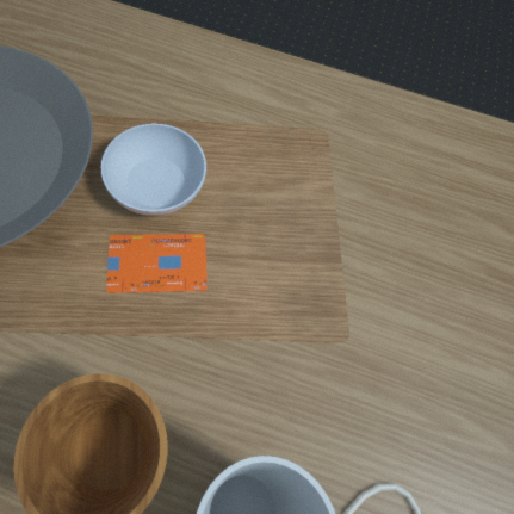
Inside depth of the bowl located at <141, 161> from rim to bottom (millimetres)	28
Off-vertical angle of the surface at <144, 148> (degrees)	46
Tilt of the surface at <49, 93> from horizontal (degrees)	38
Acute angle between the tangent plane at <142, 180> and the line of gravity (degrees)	90
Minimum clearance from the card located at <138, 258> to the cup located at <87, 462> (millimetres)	90
